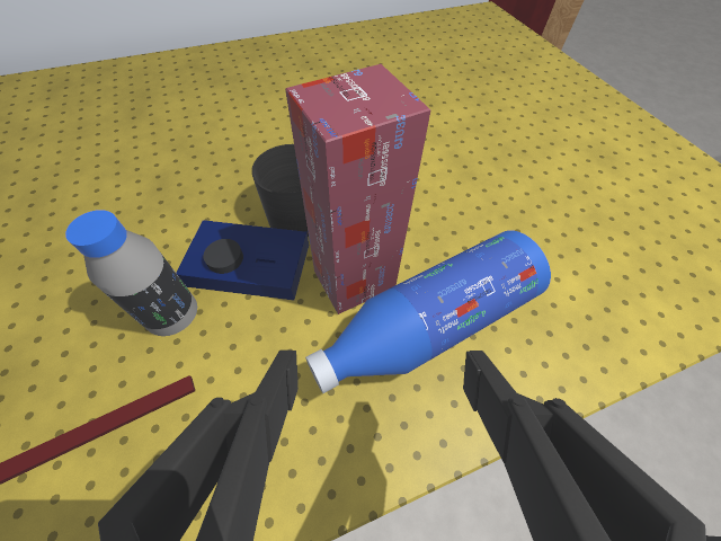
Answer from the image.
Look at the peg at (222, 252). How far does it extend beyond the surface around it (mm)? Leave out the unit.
10
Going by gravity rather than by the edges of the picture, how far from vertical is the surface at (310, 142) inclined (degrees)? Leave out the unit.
0
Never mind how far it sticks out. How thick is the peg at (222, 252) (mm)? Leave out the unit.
34
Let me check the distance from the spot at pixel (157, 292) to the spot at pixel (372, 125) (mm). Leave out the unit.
206
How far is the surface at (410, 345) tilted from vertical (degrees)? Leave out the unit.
46
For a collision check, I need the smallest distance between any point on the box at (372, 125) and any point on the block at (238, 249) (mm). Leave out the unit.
13
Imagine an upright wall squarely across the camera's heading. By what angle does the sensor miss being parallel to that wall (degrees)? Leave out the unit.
56
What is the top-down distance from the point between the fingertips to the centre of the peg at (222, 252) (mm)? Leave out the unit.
194
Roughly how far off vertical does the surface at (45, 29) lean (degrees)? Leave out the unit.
0
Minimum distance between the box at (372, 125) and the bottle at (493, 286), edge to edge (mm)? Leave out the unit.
16
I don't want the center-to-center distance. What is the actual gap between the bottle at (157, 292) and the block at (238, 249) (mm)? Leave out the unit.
4
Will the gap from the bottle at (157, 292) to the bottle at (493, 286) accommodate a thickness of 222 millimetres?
no
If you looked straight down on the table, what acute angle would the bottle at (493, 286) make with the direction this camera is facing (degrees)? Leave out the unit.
58
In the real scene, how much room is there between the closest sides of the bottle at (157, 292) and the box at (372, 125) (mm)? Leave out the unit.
114
